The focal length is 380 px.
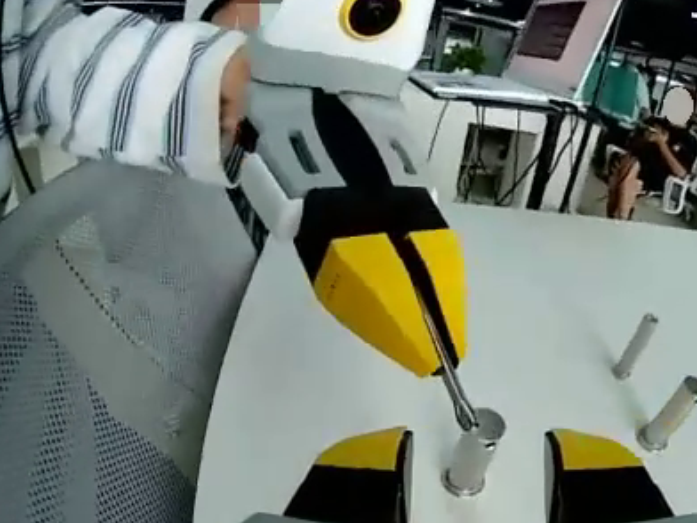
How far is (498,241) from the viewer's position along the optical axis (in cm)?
44.3

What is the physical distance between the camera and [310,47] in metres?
0.132

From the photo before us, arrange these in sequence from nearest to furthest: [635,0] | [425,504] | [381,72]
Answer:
[381,72]
[425,504]
[635,0]

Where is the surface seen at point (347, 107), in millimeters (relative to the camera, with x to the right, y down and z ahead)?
(-3, -69, 161)

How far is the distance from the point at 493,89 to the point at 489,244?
10.26 inches

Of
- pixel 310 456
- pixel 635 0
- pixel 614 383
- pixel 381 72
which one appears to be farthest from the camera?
pixel 635 0

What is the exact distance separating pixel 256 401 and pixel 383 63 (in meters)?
0.217

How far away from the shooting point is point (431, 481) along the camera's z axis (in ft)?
0.622

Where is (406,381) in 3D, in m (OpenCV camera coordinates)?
(0.039, 0.086, 0.258)

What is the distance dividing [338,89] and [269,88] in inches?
1.25

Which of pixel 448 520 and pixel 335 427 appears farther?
pixel 335 427

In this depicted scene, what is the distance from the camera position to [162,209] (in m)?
0.292

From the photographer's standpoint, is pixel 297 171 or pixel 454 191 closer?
pixel 297 171

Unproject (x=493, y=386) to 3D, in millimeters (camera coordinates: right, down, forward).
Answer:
(102, 93, 249)

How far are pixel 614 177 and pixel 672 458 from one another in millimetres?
2035

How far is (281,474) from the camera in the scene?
0.197m

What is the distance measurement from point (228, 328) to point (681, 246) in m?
0.696

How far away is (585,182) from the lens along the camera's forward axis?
2.055 metres

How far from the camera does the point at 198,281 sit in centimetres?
31.4

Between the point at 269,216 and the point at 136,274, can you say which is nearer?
the point at 269,216

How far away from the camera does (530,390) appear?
24.2cm

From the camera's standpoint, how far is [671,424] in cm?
16.2

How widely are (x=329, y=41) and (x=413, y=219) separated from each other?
0.079 metres
